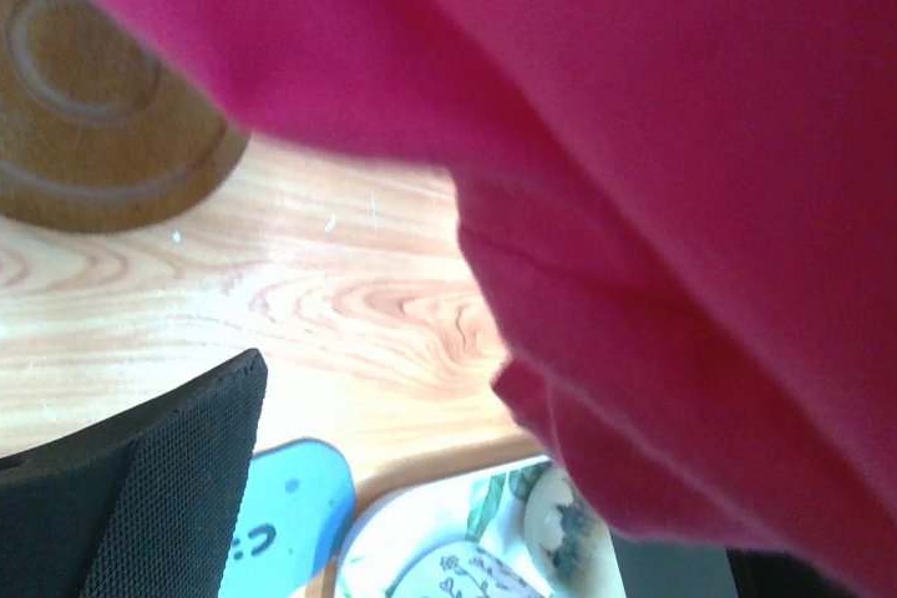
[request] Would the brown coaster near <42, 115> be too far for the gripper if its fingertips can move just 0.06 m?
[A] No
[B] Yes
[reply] [B] Yes
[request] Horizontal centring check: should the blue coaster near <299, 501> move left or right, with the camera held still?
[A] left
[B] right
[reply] [B] right
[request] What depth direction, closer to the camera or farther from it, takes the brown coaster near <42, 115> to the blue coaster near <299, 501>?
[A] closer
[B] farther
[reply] [B] farther
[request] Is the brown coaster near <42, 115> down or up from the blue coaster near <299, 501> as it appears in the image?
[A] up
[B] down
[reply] [A] up
